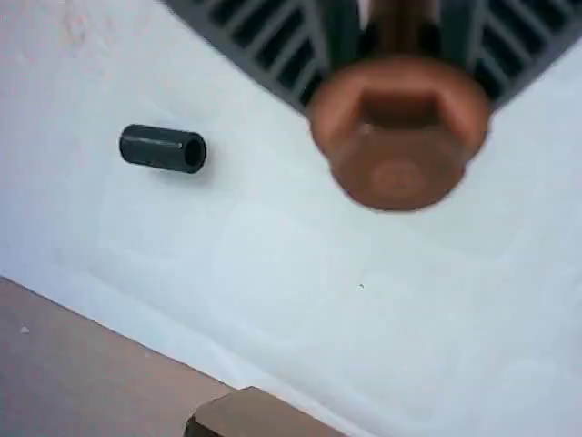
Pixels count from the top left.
Checking: how far is pixel x=197, y=211 from my camera right now? Report lengths in inches. Roughly is fine. Leave out the unit.

12

How far does the camera sit from pixel x=59, y=285? Report lengths in inches. Roughly is fine. Leave out the unit.

11

How far off is pixel x=214, y=323 from whoever took this picture? Report lengths in inches. Roughly is fine. Leave out the unit.

12

Along the viewing direction, how far away is pixel x=172, y=101? Report lengths in inches. Roughly is fine. Leave out the unit.

12

Give the 3D distance separating pixel x=214, y=323 and pixel x=132, y=259. Report lengths in inches. Roughly is fine. Leave out the unit.

3

Find the distance between pixel x=37, y=273 and the camera. Report lengths in inches. Roughly is fine. Leave out the unit.

11

What's the distance to pixel x=97, y=285 from the camera position? Report lengths in inches. Roughly is fine. Leave out the unit.

11

